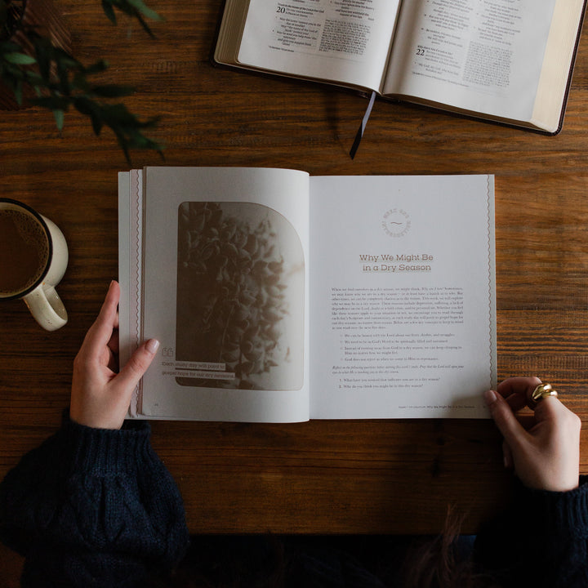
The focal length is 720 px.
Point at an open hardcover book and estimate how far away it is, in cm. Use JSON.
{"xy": [309, 294], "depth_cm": 69.7}
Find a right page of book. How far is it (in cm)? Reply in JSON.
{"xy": [402, 296], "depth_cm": 69.6}
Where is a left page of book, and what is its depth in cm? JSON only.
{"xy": [225, 294], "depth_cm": 68.0}
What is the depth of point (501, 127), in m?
0.702
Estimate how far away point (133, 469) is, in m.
0.672
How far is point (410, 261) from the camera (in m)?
0.698
